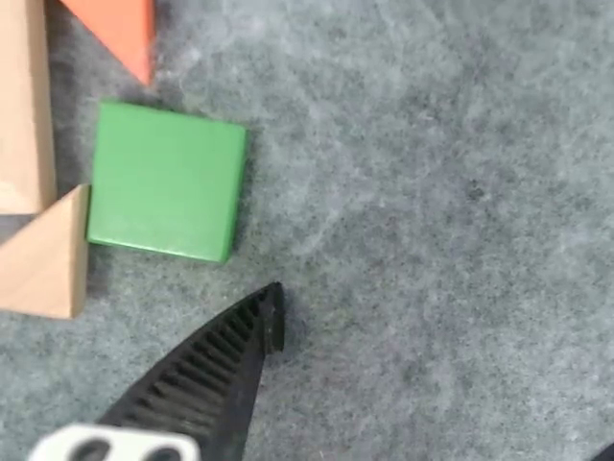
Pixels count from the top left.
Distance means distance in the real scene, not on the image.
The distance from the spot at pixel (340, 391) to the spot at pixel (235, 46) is 4.0 in.
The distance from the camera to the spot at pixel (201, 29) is 4.4 in.
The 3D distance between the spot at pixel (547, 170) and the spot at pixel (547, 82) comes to 1.0 in.
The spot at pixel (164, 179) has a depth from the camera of 4.2 in.
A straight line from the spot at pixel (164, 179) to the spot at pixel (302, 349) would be 2.4 in long.
